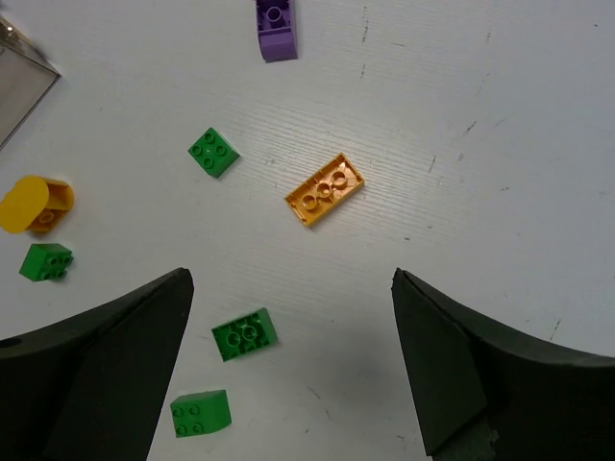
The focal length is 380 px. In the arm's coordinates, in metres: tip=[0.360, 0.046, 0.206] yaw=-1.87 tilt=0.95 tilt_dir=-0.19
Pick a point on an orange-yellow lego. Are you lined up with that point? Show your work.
Orange-yellow lego: at (336, 181)
Where the gripper would land if it went straight down: (333, 266)
Gap right in the image ≈ 0.004 m
Gap up in the image ≈ 0.072 m
Image right, in the arm's axes = (cos(yaw), sin(yaw)) = (cos(-1.87), sin(-1.87)) = (-0.295, -0.956)
Image up, in the arm's axes = (-sin(yaw), cos(yaw)) = (0.956, -0.295)
Move = gap right × image right + gap up × image up = 0.004 × (-0.295, -0.956) + 0.072 × (0.956, -0.295) = (0.068, -0.025) m
New position = tip + move = (0.360, 0.046) + (0.068, -0.025) = (0.428, 0.021) m
Distance to move = √(0.068² + (-0.025)²) = 0.072 m
Lined up (within 0.02 m)? 0.072 ≥ 0.02, so no
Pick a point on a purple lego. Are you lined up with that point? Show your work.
Purple lego: at (284, 48)
Where the gripper would land if it went straight down: (333, 266)
Gap right in the image ≈ -0.042 m
Gap up in the image ≈ 0.193 m
Image right, in the arm's axes = (cos(yaw), sin(yaw)) = (cos(-1.87), sin(-1.87)) = (-0.295, -0.956)
Image up, in the arm's axes = (-sin(yaw), cos(yaw)) = (0.956, -0.295)
Move = gap right × image right + gap up × image up = -0.042 × (-0.295, -0.956) + 0.193 × (0.956, -0.295) = (0.197, -0.017) m
New position = tip + move = (0.360, 0.046) + (0.197, -0.017) = (0.557, 0.029) m
Distance to move = √(0.197² + (-0.017)²) = 0.198 m
Lined up (within 0.02 m)? 0.198 ≥ 0.02, so no
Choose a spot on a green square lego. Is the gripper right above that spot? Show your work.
Green square lego: at (212, 153)
Where the gripper would land if it went straight down: (333, 266)
Gap right in the image ≈ -0.106 m
Gap up in the image ≈ 0.100 m
Image right, in the arm's axes = (cos(yaw), sin(yaw)) = (cos(-1.87), sin(-1.87)) = (-0.295, -0.956)
Image up, in the arm's axes = (-sin(yaw), cos(yaw)) = (0.956, -0.295)
Move = gap right × image right + gap up × image up = -0.106 × (-0.295, -0.956) + 0.100 × (0.956, -0.295) = (0.127, 0.072) m
New position = tip + move = (0.360, 0.046) + (0.127, 0.072) = (0.487, 0.118) m
Distance to move = √(0.127² + 0.072²) = 0.146 m
Lined up (within 0.02 m)? 0.146 ≥ 0.02, so no
